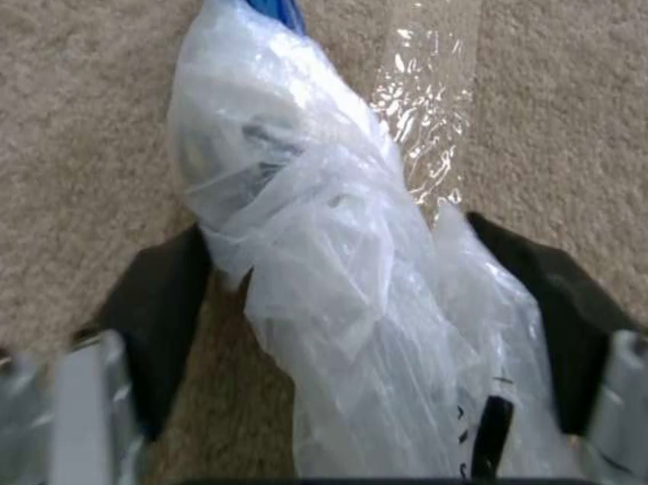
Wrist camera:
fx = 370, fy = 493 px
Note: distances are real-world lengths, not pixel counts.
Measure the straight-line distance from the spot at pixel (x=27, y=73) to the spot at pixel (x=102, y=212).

roughly 64 mm

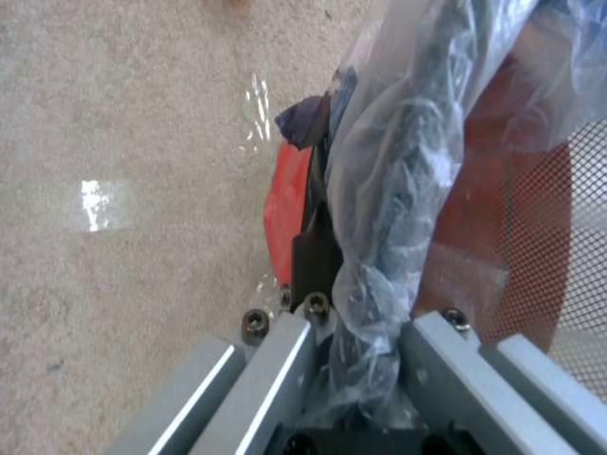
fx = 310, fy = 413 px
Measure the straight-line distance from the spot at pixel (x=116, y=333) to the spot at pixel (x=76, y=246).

roughly 86 mm

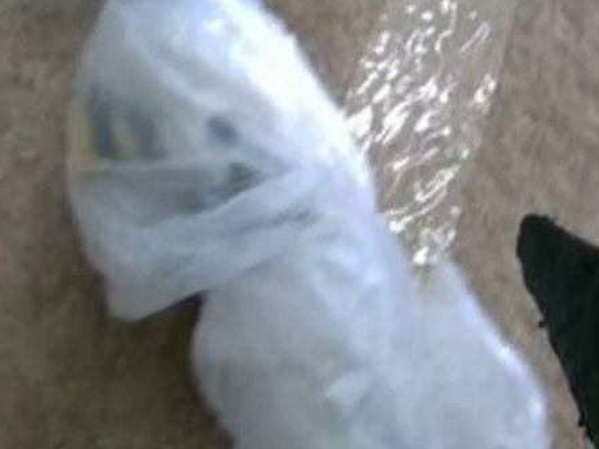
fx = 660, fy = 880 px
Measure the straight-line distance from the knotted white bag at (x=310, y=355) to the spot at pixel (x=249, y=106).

roughly 39 mm

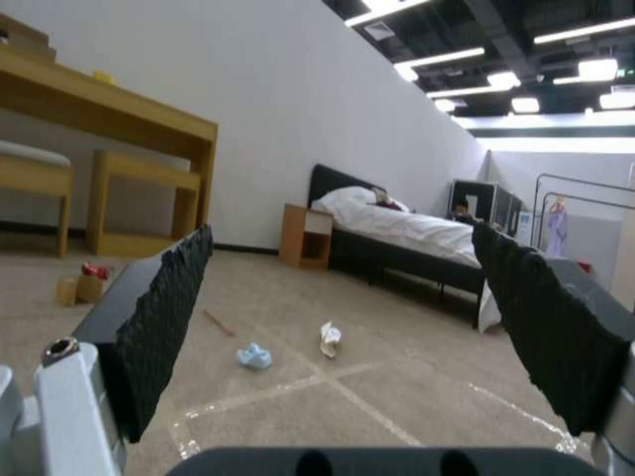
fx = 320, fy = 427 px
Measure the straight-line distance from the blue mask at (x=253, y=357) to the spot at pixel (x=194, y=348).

roughly 223 mm

